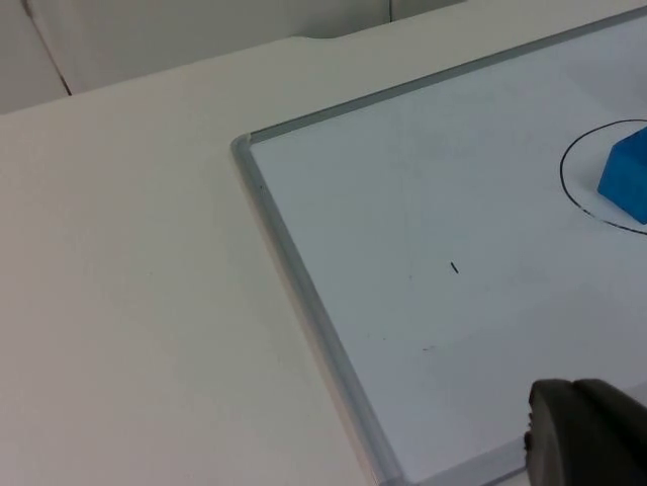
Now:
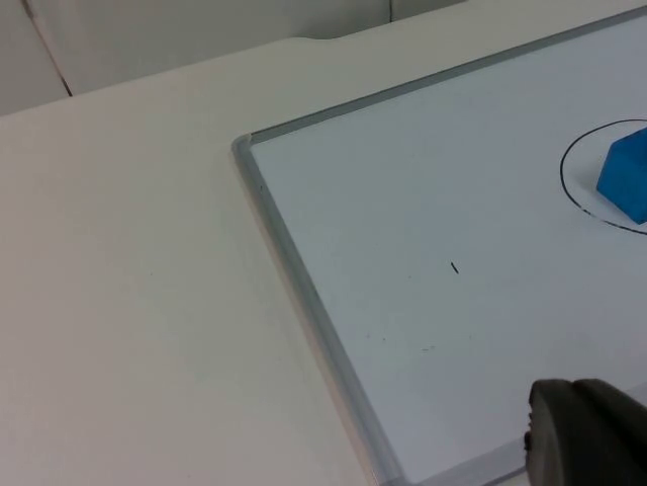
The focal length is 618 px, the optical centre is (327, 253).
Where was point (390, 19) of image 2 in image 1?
[390, 19]
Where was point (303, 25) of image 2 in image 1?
[303, 25]
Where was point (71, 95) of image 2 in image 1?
[70, 94]
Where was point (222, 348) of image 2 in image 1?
[222, 348]
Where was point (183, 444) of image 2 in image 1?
[182, 445]
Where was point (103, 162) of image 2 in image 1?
[102, 162]
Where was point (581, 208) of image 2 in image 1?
[581, 208]
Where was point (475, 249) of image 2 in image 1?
[475, 249]
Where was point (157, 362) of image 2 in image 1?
[156, 363]
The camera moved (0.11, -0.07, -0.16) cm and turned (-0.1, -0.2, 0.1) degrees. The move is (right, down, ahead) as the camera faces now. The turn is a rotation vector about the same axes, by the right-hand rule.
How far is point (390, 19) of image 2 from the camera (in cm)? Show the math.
Match in image 1: (390, 19)
Lens distortion: small
Without the rotation = (390, 19) rotated by (0.1, 0.2, -0.1) degrees = (392, 18)
Parallax in x = 392 − 390 = 2 px, too small to triangulate
Depth by eye ≈ 78.6 cm
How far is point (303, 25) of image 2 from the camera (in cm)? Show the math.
Match in image 1: (303, 25)
Lens distortion: small
Without the rotation = (303, 25) rotated by (0.1, 0.2, -0.1) degrees = (305, 24)
Parallax in x = 305 − 303 = 2 px, too small to triangulate
Depth by eye ≈ 75.0 cm
